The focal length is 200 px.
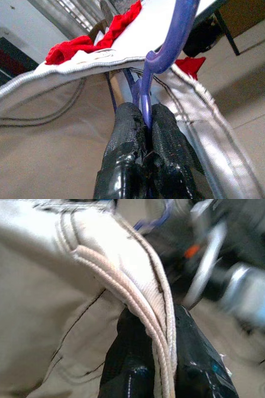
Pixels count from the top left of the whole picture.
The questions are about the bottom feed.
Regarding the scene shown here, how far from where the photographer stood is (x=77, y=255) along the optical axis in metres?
0.070

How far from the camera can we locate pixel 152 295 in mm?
63

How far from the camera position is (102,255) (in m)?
0.068

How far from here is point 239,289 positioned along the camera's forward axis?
0.237 metres

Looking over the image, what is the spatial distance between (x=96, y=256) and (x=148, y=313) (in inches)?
1.03

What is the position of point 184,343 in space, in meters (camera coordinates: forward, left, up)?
(0.060, -0.016, -0.014)

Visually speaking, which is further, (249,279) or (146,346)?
(249,279)

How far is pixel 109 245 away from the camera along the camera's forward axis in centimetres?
7.3

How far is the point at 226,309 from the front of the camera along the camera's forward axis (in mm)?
249

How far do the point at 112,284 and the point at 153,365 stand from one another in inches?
1.09

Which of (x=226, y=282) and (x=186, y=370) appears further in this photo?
(x=226, y=282)

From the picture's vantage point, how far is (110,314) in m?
0.097

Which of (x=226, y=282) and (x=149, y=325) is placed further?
(x=226, y=282)

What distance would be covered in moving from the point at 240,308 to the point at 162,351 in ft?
0.735

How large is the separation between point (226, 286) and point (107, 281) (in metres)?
0.215

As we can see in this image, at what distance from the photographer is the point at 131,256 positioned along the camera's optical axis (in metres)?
0.071

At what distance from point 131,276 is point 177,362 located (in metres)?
0.030

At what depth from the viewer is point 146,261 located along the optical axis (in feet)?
0.232

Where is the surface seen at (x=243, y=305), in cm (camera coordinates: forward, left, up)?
(24.0, -13.7, -0.8)

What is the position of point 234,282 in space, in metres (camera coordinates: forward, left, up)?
(0.236, -0.123, 0.020)

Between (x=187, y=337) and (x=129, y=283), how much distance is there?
2.4 centimetres
